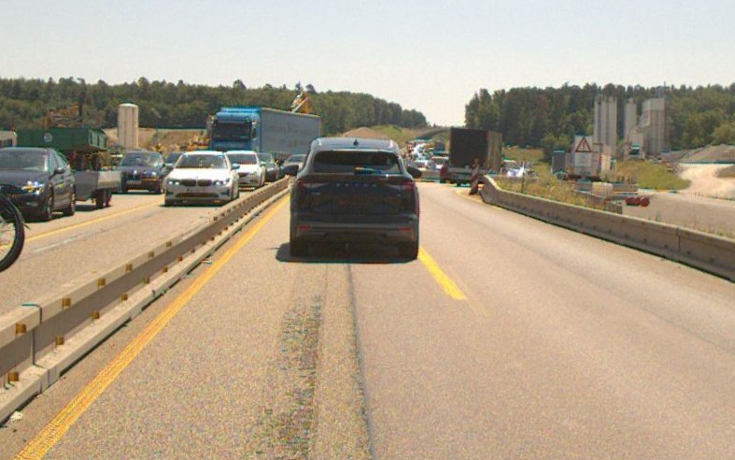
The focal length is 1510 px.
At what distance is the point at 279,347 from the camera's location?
11638mm

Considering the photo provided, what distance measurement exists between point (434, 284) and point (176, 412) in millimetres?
8686

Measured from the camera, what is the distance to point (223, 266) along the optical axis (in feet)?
63.3

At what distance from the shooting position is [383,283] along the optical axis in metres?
17.0

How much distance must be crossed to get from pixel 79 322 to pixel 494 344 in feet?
10.7

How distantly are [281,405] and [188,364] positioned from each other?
1.82 metres

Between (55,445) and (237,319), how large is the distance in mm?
5590

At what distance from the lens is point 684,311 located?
50.4 feet

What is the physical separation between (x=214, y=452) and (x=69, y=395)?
216cm

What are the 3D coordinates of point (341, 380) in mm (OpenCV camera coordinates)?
(-168, 932, 9912)

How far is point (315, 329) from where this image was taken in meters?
12.7

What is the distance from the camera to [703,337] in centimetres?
1306

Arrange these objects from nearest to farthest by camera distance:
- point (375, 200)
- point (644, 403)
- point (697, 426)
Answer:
point (697, 426)
point (644, 403)
point (375, 200)

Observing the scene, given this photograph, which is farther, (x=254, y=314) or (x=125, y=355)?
(x=254, y=314)

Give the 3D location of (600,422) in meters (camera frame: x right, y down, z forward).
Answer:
(1.33, 1.04, 8.67)

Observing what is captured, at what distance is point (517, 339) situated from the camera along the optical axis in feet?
40.6

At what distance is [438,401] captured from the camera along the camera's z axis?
9247 mm

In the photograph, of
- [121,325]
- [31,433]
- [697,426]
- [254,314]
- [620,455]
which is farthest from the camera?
[254,314]

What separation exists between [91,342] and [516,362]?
3.13 metres

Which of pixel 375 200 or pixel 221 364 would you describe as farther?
pixel 375 200

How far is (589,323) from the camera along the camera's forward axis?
549 inches

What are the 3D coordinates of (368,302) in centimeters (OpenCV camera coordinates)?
(1, 68, 1499)

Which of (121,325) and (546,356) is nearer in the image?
(546,356)
